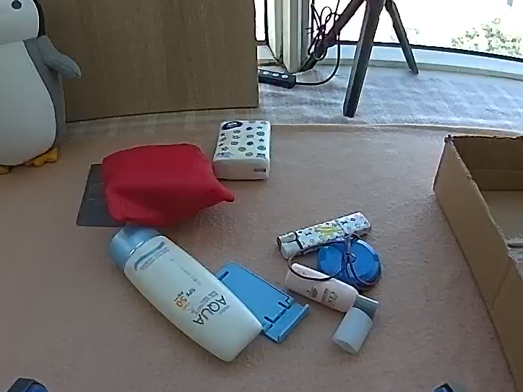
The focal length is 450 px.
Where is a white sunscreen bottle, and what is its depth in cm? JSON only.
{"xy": [189, 297], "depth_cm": 31.3}
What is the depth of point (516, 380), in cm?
27.1
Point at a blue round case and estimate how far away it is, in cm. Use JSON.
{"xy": [352, 264], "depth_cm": 34.1}
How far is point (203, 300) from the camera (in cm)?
31.0
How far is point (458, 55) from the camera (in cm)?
62.2
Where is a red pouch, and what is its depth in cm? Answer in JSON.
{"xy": [160, 185], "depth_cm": 35.8}
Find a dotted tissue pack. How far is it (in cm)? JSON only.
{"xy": [243, 150], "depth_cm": 42.1}
